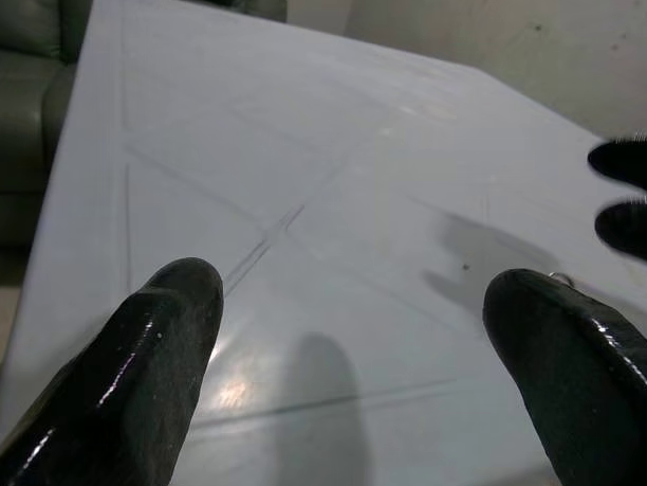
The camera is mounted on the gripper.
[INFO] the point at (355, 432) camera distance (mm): 133
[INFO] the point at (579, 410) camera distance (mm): 69
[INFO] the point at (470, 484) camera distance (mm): 129
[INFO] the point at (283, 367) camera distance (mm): 146
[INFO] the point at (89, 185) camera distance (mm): 204
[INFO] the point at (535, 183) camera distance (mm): 391
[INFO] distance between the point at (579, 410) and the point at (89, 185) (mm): 212
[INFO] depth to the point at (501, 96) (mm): 751
